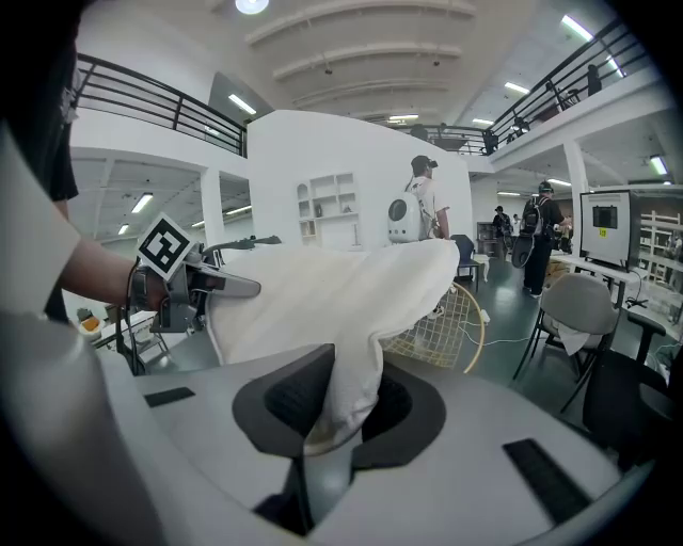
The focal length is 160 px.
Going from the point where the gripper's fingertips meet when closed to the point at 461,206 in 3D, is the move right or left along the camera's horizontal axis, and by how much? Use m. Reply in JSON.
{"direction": "right", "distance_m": 1.865}

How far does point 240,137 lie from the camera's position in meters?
2.50

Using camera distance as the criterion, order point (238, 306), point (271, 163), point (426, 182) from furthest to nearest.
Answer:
point (271, 163) → point (426, 182) → point (238, 306)

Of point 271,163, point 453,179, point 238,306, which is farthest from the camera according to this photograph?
point 271,163

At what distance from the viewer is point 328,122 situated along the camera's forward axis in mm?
2133

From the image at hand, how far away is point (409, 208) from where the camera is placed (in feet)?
3.78

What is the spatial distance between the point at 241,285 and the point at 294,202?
2750 mm

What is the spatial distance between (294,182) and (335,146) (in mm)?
920

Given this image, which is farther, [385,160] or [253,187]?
[253,187]

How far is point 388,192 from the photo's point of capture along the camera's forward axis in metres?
2.29

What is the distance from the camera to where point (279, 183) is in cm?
256.8

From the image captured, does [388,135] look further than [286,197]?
No

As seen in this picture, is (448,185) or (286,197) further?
(286,197)

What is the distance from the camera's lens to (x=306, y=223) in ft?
8.30

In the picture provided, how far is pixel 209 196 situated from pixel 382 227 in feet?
9.09

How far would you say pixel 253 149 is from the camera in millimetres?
2479

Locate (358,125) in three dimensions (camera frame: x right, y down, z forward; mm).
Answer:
(245, -2344, 2075)

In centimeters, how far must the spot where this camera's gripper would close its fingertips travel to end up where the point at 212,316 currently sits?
24.8

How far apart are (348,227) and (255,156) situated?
2326 millimetres

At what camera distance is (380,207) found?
237.2 centimetres

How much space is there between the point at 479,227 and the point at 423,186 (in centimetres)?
423.9

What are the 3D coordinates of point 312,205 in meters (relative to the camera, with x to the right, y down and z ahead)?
(-0.476, -1.022, 2.390)

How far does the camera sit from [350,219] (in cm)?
252.0

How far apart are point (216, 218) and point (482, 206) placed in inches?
251.85

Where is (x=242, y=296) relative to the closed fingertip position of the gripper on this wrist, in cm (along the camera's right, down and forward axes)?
(-15.5, -1.1, 12.9)

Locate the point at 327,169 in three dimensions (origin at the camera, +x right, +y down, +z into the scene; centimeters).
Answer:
(-25.4, -165.3, 236.2)
